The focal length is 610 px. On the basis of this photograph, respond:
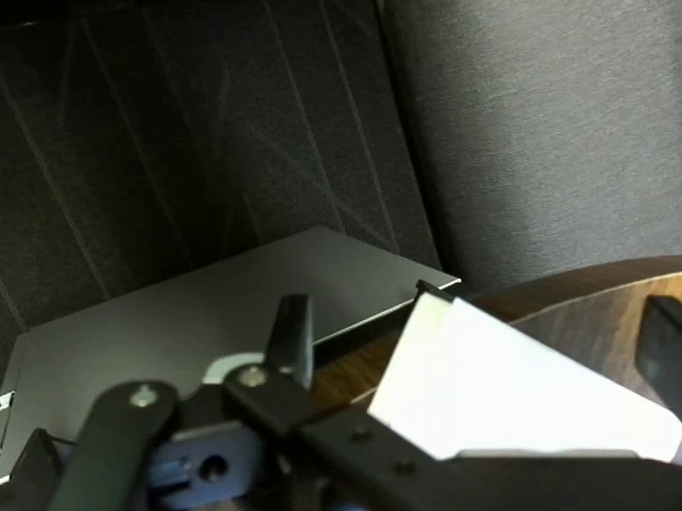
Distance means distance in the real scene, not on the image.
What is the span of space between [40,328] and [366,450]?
1044 mm

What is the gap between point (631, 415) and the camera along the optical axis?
0.20 metres

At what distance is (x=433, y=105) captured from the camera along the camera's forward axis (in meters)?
1.02

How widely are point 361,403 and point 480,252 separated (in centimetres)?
95.9

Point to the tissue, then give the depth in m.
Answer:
(513, 380), 0.180 m

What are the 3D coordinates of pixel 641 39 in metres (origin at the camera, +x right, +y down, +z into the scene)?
(0.470, -0.339, 0.935)

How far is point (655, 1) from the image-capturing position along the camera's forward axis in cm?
92.6

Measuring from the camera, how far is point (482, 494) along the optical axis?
76 mm

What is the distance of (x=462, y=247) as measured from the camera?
3.707ft

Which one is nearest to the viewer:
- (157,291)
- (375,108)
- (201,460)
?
(201,460)

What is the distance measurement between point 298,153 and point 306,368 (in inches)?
40.14

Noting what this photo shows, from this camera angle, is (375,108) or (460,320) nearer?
(460,320)

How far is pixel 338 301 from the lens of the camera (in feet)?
2.56

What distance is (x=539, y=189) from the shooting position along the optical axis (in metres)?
0.97

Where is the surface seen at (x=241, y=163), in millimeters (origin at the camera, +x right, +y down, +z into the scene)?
(-179, -166, 1102)

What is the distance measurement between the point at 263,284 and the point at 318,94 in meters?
0.41

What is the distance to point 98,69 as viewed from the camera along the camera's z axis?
0.99 meters

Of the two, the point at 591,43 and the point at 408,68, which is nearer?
the point at 591,43
